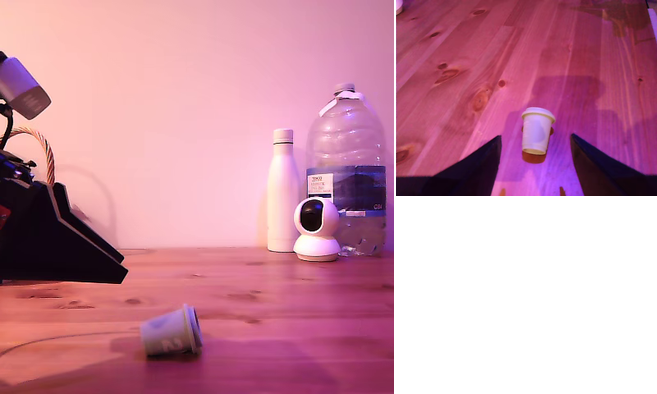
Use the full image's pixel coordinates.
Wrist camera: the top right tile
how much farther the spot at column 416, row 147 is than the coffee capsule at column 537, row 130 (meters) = 0.030
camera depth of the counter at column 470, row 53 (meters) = 0.319
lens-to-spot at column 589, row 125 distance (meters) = 0.214
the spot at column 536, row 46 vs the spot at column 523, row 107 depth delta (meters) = 0.081
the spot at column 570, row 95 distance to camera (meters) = 0.245
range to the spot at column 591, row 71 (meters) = 0.269
